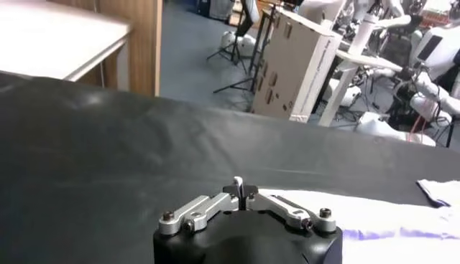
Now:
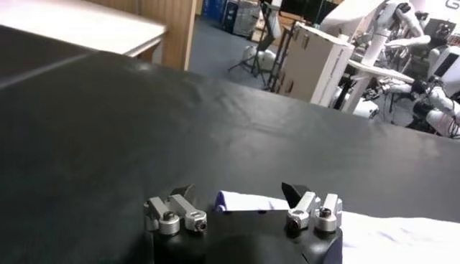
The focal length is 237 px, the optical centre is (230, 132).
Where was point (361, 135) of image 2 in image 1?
[371, 165]
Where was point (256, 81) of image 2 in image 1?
[237, 69]
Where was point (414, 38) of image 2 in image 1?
[394, 18]
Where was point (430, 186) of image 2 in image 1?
out of view
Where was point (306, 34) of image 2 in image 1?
[289, 22]
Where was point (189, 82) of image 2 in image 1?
[155, 115]
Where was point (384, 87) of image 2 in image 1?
[368, 72]
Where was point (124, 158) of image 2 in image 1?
out of view
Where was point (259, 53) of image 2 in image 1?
[238, 39]
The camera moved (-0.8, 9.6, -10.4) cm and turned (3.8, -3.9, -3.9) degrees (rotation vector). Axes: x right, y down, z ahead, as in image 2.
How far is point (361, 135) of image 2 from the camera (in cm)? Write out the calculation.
In image 1: (371, 165)
Lens distortion: small
With the camera's turn undone = (371, 165) rotated by (-3.8, 3.9, 3.9) degrees = (393, 194)
Disparity in y = 194 - 135 = 59 px
Pixels from centre = 194 - 132 = 62 px
Depth = (focal length * move down - pixels from centre * move ahead) / disparity = (237 * 9.6 - 62 * (-10.4)) / 59 = (2275.2 - (-644.8)) / 59 = 2920 / 59 = 49.5 cm
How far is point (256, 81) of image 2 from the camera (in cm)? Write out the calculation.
In image 1: (237, 69)
Lens distortion: small
With the camera's turn undone = (237, 69) rotated by (-3.8, 3.9, 3.9) degrees = (257, 86)
Disparity in y = 86 - 81 = 5 px, too small to triangulate
Depth: about 321.2 cm
